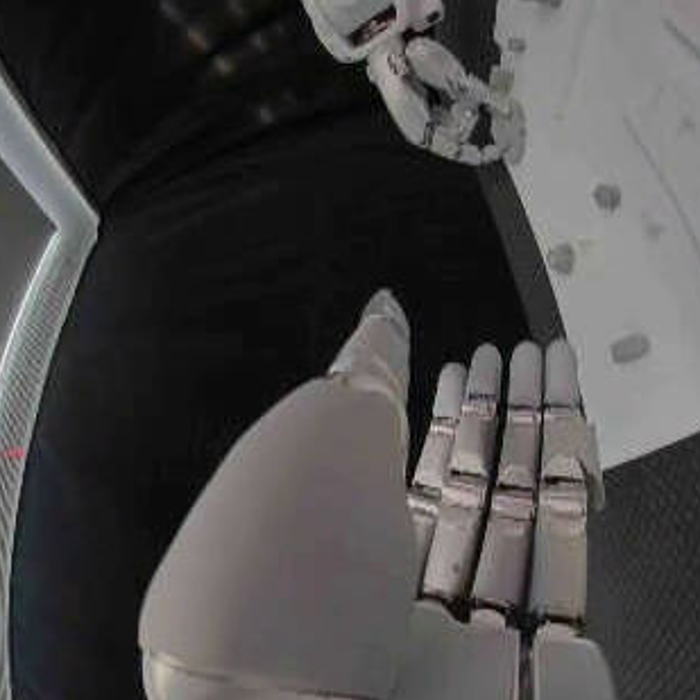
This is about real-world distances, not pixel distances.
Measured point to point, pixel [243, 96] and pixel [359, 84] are 45.1 cm apart.
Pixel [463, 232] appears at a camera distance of 76.3 cm.
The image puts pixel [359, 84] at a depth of 105.2 cm.
